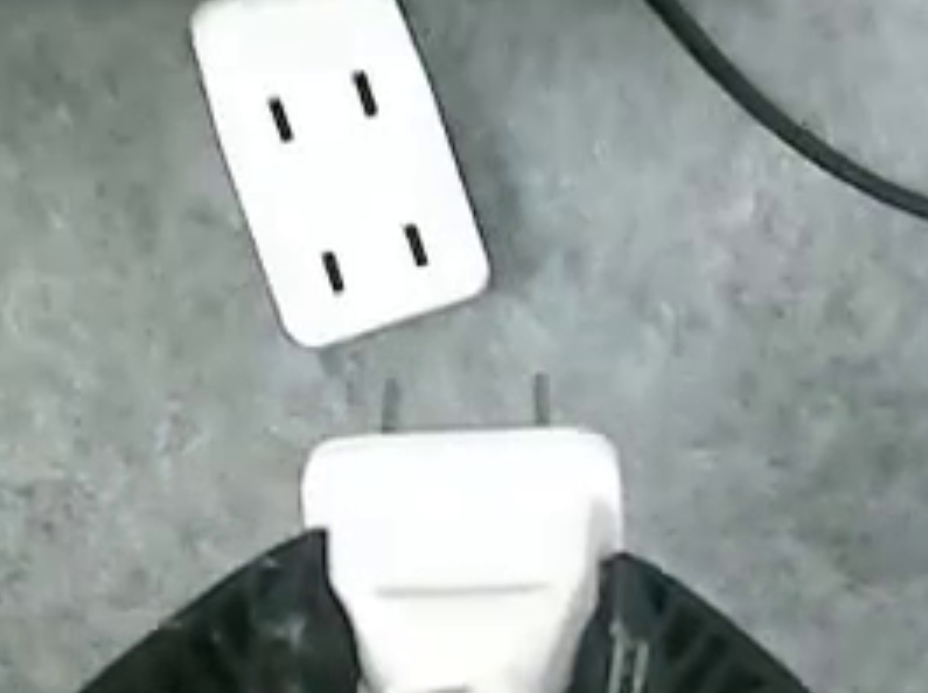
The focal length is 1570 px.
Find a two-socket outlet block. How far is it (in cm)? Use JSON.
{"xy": [337, 162], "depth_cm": 21.7}
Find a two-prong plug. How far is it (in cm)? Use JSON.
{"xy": [460, 526], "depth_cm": 12.0}
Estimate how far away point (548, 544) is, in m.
0.120
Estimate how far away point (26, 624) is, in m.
0.246
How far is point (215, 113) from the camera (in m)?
0.214
